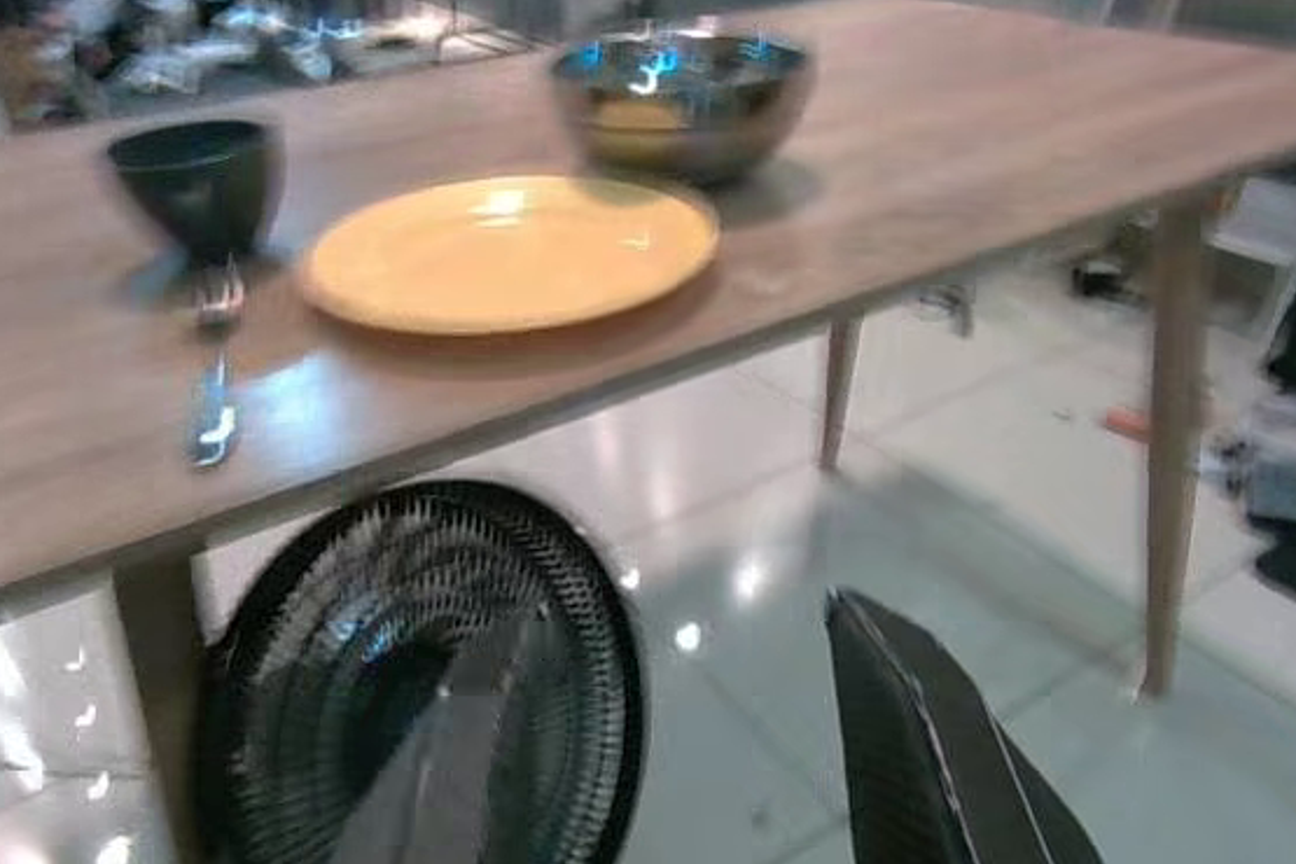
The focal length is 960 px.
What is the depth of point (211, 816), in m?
0.44
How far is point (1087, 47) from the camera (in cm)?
84.0
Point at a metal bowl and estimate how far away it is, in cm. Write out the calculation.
Pixel: (680, 94)
Edges: (552, 81), (797, 120)
Size in pixels = sqrt((797 - 552)**2 + (120 - 81)**2) = 248 px
Actual size ~ 14.1 cm
Depth = focal length * actual size / size in pixels = 960 * 14.1 / 248 = 54.6 cm
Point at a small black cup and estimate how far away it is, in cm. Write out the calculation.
Pixel: (197, 180)
Edges: (139, 203), (281, 186)
Size in pixels = sqrt((281 - 139)**2 + (203 - 186)**2) = 143 px
Actual size ~ 6.9 cm
Depth = focal length * actual size / size in pixels = 960 * 6.9 / 143 = 46.3 cm
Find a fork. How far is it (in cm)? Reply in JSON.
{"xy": [211, 391], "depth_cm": 38.8}
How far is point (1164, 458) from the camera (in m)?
0.88
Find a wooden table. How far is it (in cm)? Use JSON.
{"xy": [907, 162], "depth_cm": 58.4}
